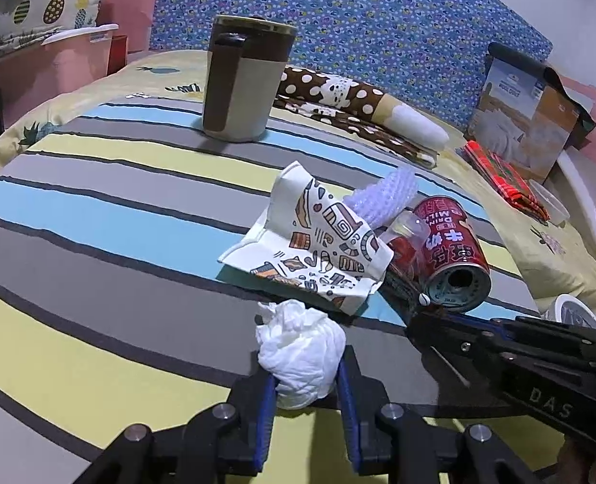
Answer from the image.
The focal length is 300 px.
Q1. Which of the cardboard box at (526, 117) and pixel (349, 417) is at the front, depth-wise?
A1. The closer one is pixel (349, 417).

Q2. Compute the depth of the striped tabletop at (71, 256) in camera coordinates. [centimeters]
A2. About 13.8 cm.

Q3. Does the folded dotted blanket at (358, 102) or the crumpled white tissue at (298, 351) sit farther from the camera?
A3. Probably the folded dotted blanket.

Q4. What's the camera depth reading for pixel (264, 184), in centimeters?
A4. Around 24.3 cm.

